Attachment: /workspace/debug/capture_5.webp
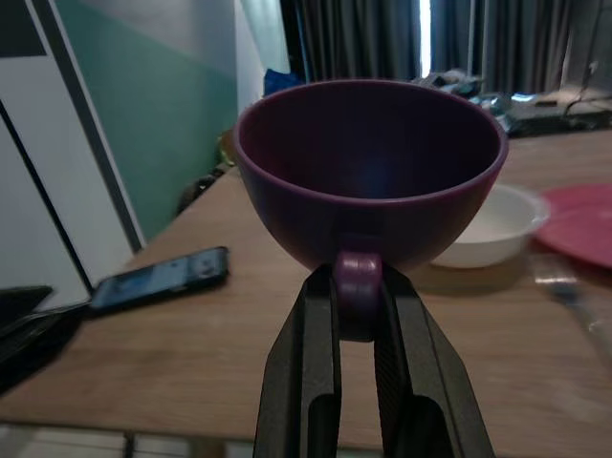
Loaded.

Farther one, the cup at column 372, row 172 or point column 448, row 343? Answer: The cup at column 372, row 172
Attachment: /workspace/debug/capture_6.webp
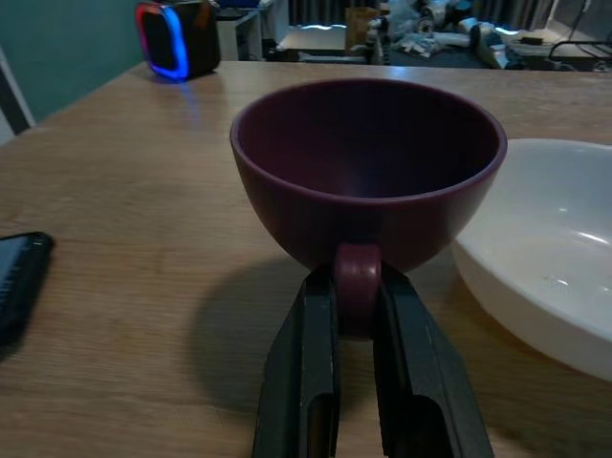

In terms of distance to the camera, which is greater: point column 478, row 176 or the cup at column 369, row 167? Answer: The cup at column 369, row 167
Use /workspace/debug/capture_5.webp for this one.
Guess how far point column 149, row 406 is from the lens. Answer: Approximately 28.7 cm
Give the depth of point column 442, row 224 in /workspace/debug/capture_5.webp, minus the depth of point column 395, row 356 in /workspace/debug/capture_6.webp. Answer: 3.3 cm
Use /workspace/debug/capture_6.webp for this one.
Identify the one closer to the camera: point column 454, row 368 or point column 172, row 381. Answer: Point column 454, row 368
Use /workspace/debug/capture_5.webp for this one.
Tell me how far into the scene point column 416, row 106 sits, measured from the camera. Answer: Approximately 15.6 cm
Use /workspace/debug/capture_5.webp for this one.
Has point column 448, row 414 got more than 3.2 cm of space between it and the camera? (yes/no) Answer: Yes
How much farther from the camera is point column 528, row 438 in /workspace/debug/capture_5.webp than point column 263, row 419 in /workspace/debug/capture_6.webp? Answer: 15.6 cm
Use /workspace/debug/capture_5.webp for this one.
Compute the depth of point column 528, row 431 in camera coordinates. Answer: Approximately 22.5 cm
